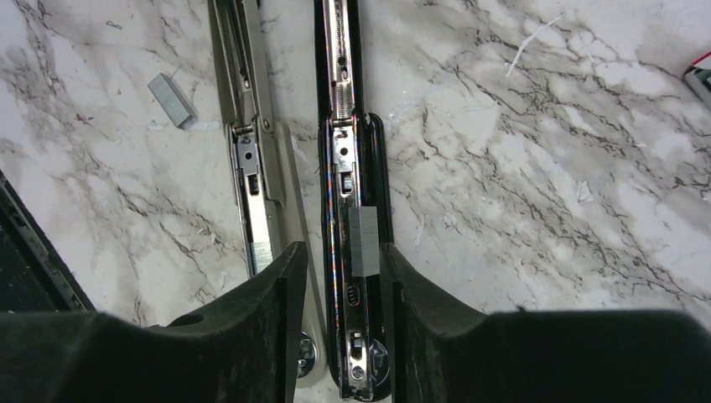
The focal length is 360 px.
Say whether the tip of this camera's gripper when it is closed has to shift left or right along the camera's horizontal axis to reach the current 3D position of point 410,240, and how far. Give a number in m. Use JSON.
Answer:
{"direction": "right", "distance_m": 0.034}

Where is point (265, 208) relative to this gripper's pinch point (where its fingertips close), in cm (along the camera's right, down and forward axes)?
(-4.3, -1.6, 4.3)

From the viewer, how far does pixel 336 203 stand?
0.184 metres

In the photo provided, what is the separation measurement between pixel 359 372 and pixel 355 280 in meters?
0.051

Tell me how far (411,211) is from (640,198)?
0.115 meters

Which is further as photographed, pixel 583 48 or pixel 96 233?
pixel 96 233

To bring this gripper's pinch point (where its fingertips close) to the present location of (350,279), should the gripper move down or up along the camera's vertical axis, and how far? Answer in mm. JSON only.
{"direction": "down", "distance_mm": 21}

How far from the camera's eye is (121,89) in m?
0.241

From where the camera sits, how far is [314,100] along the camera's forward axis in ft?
0.704

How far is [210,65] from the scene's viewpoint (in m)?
0.228

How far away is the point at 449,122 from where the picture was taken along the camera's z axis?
19.9 cm

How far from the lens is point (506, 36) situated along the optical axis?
0.194m

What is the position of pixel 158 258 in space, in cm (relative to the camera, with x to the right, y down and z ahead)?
(-12.9, 3.5, 23.3)

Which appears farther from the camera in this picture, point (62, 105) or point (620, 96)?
point (62, 105)

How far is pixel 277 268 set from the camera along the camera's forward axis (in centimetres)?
11.1

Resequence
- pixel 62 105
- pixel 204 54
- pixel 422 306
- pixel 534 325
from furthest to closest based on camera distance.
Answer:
pixel 62 105 > pixel 204 54 > pixel 422 306 > pixel 534 325

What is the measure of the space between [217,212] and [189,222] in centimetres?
2.1

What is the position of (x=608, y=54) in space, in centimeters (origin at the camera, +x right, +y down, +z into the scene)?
(12.8, -7.6, 18.4)

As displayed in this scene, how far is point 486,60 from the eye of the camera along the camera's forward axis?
7.71 inches

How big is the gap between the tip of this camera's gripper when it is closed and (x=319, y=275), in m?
0.069

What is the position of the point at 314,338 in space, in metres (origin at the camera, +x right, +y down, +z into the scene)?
(-0.024, 0.077, 0.206)

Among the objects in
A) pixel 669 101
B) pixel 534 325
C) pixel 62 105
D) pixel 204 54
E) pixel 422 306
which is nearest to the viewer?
pixel 534 325

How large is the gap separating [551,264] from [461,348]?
0.556 feet

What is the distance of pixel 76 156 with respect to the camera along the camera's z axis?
0.248m

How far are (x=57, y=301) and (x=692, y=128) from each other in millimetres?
395

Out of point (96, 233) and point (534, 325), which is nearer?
point (534, 325)

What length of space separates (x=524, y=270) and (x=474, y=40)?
127 millimetres
